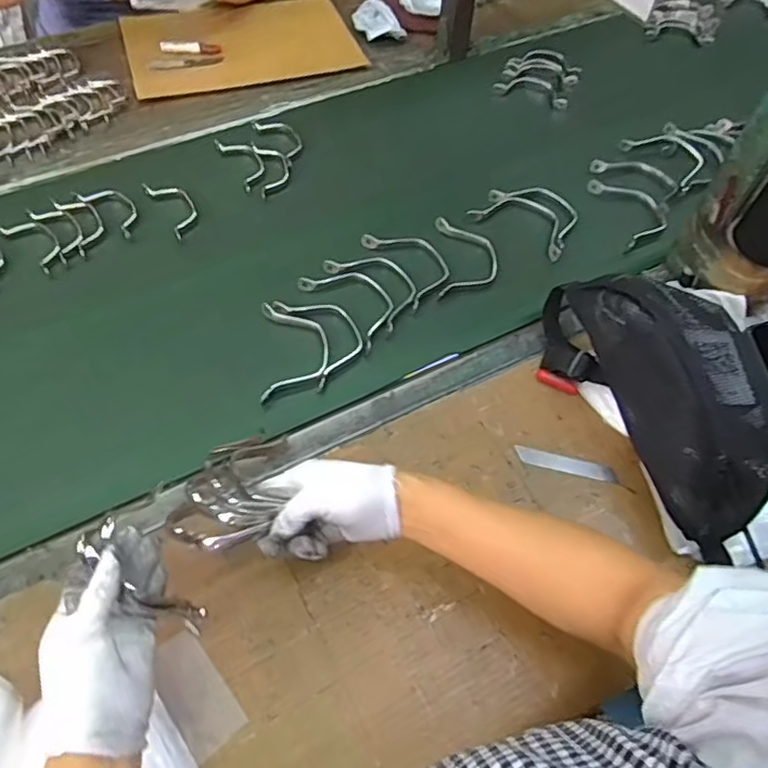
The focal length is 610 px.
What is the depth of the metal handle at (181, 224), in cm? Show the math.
Edges: (145, 184), (183, 237)
Real span ≈ 8.4 cm
Apparent span = √((183 − 145)² + (237 − 184)²) = 65 px
Depth = focal length × real span / apparent span = 610 × 8.4 / 65 = 78.8 cm
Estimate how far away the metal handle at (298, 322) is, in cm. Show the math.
Edges: (265, 302), (264, 405)
Real span ≈ 11.4 cm
Apparent span = √((265 − 264)² + (405 − 302)²) = 103 px
Depth = focal length × real span / apparent span = 610 × 11.4 / 103 = 67.5 cm
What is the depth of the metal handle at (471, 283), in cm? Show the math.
Edges: (440, 216), (440, 299)
Real span ≈ 10.3 cm
Apparent span = 299 − 216 = 83 px
Depth = focal length × real span / apparent span = 610 × 10.3 / 83 = 75.7 cm
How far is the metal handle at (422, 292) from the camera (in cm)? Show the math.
Edges: (362, 235), (419, 308)
Real span ≈ 11.4 cm
Apparent span = √((419 − 362)² + (308 − 235)²) = 93 px
Depth = focal length × real span / apparent span = 610 × 11.4 / 93 = 74.8 cm
